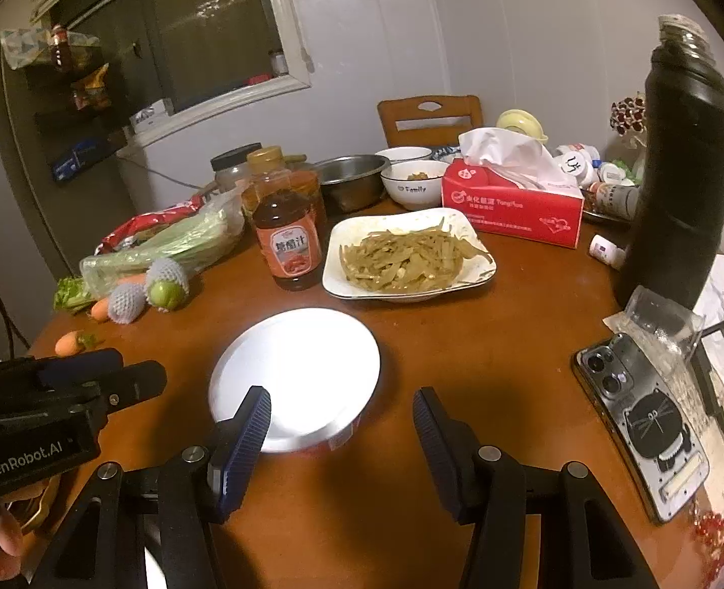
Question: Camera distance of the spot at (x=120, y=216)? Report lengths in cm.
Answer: 100.4 centimeters.

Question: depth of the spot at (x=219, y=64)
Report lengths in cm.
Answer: 94.7 centimeters.

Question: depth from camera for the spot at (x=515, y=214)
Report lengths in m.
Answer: 0.327 meters.

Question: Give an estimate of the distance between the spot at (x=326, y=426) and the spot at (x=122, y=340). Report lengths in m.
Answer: 0.339 meters.

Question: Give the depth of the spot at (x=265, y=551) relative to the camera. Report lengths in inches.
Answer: 5.2 inches.

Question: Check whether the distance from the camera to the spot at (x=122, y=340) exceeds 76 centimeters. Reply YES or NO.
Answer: NO.

